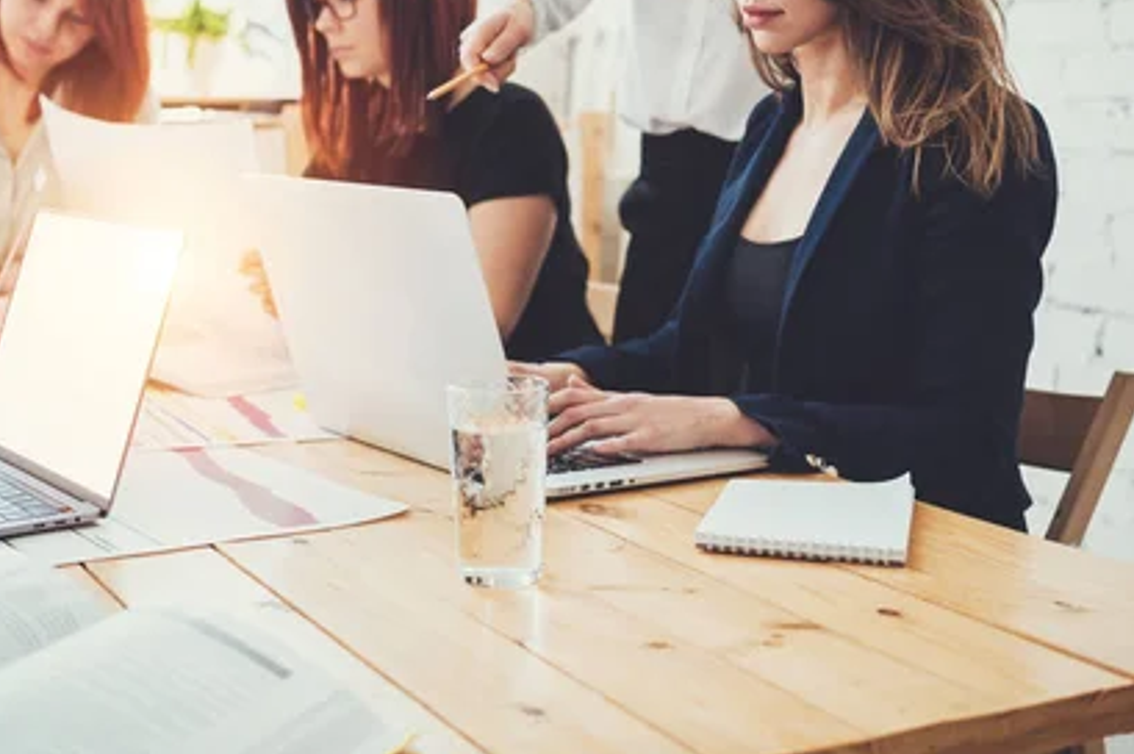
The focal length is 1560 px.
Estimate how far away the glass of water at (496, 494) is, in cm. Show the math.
Opposite edges: (508, 375), (507, 587)
Actual size ~ 12.6 cm
Apparent size = sqrt((508 - 507)**2 + (587 - 375)**2) = 212 px
Depth = focal length * actual size / apparent size = 1560 * 12.6 / 212 = 92.7 cm
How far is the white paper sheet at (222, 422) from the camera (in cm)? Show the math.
Opposite edges: (136, 435), (335, 435)
Actual size ~ 17.8 cm
Apparent size = 335 - 136 = 199 px
Depth = focal length * actual size / apparent size = 1560 * 17.8 / 199 = 139.5 cm
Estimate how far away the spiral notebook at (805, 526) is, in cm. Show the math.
Opposite edges: (699, 522), (911, 520)
Actual size ~ 14.0 cm
Apparent size = sqrt((911 - 699)**2 + (522 - 520)**2) = 212 px
Depth = focal length * actual size / apparent size = 1560 * 14.0 / 212 = 103.0 cm
